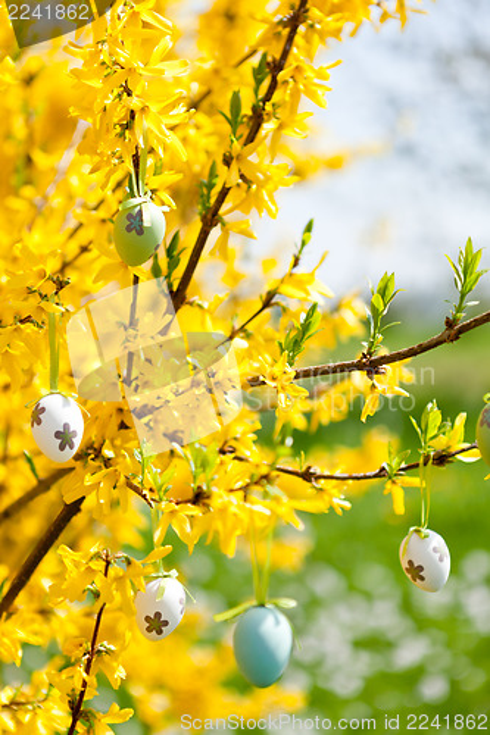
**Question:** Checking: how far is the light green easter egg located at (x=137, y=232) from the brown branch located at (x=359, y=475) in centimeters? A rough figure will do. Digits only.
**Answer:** 26

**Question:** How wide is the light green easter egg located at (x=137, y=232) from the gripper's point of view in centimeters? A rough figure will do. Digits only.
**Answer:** 3

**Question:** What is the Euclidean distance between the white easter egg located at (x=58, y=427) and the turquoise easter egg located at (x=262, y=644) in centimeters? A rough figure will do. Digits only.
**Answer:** 24

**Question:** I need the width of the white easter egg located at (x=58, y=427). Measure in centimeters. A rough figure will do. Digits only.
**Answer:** 4

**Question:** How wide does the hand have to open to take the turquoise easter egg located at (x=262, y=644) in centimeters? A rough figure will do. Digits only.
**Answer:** 5

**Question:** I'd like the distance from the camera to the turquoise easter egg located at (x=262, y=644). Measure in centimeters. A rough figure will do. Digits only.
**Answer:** 90

